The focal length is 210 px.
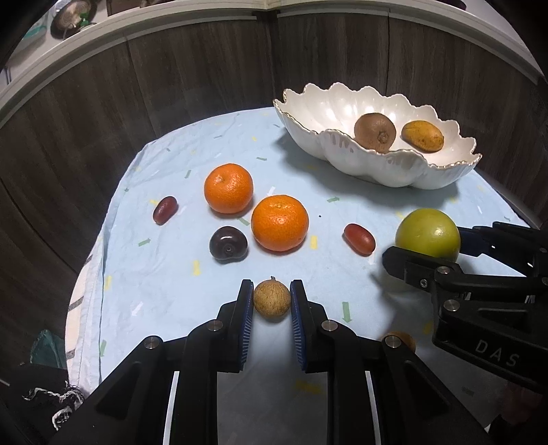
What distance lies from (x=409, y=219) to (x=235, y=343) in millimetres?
122

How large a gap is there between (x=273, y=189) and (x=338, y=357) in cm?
18.5

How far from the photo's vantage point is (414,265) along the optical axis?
0.307ft

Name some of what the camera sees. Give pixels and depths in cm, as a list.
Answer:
- small brown fruit (271, 299): 11.0 cm

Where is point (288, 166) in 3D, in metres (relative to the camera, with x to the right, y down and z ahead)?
(0.021, -0.080, 0.248)

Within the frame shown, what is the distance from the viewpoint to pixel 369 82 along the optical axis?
40.2 centimetres

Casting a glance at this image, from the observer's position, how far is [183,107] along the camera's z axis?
17.30 inches

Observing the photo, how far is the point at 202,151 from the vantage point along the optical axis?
295 millimetres

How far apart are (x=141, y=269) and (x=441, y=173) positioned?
287 mm

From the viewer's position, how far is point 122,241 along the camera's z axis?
0.186m

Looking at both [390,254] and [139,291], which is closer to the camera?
[390,254]

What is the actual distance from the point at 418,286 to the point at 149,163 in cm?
36.9

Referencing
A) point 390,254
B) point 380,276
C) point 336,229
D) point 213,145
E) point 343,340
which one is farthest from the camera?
point 213,145

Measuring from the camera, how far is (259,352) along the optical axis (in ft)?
0.382

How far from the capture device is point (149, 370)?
1.99 inches

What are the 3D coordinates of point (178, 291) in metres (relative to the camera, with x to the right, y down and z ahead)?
(-0.073, 0.046, 0.148)

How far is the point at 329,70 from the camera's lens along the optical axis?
0.447 meters

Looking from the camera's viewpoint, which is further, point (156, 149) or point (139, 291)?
point (156, 149)
